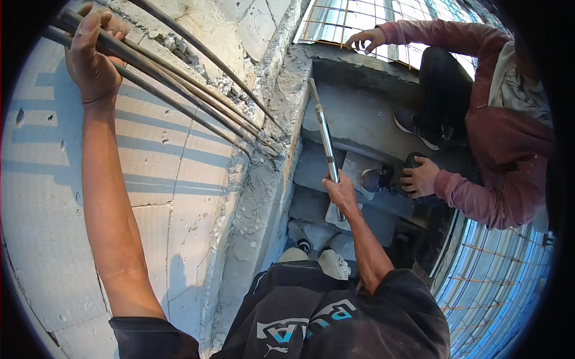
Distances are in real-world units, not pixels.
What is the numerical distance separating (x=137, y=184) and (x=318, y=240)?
1.213 m

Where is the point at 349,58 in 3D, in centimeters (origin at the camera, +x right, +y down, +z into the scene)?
(28.5, -52.7, 57.2)

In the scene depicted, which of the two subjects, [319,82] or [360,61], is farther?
[319,82]

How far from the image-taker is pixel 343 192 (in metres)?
0.464

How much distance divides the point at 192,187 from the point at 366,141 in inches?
27.22

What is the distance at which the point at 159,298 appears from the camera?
34.7cm

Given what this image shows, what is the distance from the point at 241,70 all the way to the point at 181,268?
0.601 meters

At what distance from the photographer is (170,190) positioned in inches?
13.87

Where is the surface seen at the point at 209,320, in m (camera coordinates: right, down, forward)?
(-0.336, 0.631, 0.662)

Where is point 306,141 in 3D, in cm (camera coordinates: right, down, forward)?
(14.2, -24.6, 95.3)

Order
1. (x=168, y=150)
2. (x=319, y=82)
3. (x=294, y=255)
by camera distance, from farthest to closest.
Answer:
1. (x=294, y=255)
2. (x=319, y=82)
3. (x=168, y=150)

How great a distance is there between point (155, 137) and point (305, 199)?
0.949m

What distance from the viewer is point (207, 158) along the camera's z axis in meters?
0.452

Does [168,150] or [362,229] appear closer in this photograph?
[168,150]

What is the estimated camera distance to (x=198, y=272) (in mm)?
538

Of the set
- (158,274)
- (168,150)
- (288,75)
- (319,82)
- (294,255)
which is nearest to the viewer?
(168,150)

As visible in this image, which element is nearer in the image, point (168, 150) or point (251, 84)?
point (168, 150)

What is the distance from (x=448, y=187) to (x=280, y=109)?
0.612m

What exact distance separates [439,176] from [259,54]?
0.656 meters

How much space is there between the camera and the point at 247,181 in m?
0.679

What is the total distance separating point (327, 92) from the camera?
2.456 ft

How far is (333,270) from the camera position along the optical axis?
2.112ft

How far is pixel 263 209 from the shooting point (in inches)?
26.71
